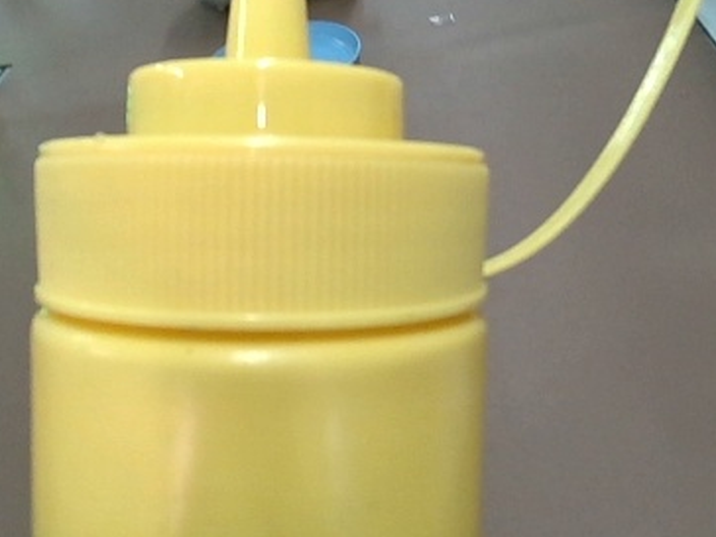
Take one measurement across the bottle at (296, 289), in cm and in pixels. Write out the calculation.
True size ≈ 5.0 cm
Endpoints: (38, 286), (483, 292)
Size in the image = √((483 - 38)² + (292 - 286)²) = 445 px
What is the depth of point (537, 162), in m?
0.73
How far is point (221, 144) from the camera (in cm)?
7.3
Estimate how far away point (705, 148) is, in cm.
69.9
